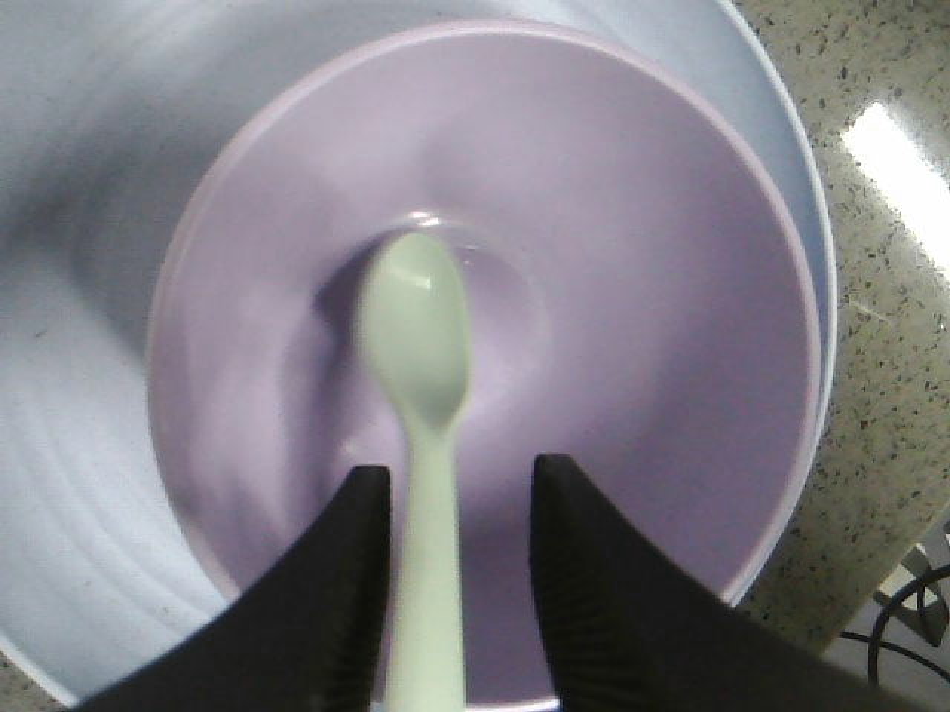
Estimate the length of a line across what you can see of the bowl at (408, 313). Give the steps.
True size ≈ 12.3 cm
Edges: (183, 215), (800, 486)
Size in the image = √((800 − 183)² + (486 − 215)²) = 674 px
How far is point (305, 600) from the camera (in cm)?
7.7
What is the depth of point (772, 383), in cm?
15.2
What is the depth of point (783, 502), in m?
0.143
